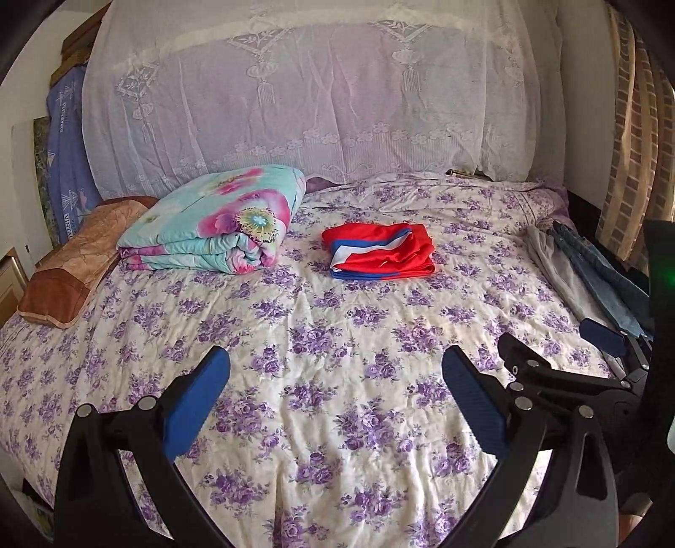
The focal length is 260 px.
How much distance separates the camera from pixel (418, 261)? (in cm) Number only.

50

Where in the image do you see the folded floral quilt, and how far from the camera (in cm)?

(218, 220), 47 centimeters

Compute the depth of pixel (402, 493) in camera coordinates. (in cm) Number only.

19

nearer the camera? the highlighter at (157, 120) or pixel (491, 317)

Not in the image

